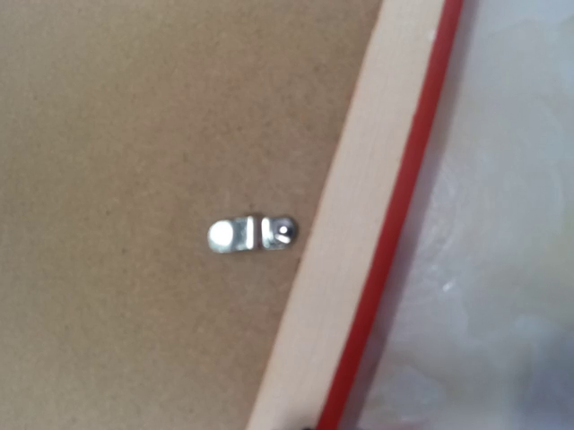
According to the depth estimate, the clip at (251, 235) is 11.5 centimeters from the camera.
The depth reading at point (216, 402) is 11.4 centimeters.
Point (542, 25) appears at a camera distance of 10.5 centimeters.
